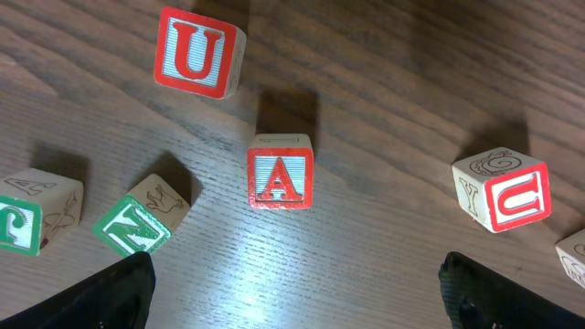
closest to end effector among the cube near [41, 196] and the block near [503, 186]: the block
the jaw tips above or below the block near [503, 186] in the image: below
